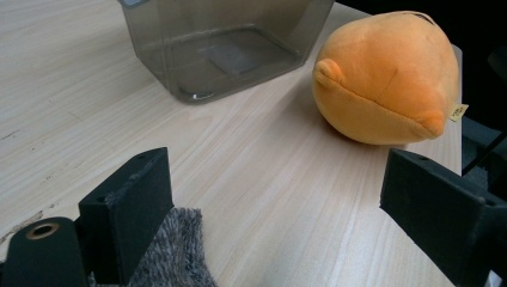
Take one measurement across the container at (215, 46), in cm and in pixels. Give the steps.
Actual size ~ 20.5 cm
Edge pixels: (135, 51), (310, 51)
Size in the image = 310 - 135 = 175 px
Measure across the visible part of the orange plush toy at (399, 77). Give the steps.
Actual size ~ 12.2 cm
Edge pixels: (313, 77), (458, 77)
Size in the image = 458 - 313 = 145 px
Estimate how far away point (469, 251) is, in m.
0.065
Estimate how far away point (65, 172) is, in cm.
19.2
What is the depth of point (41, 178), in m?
0.186
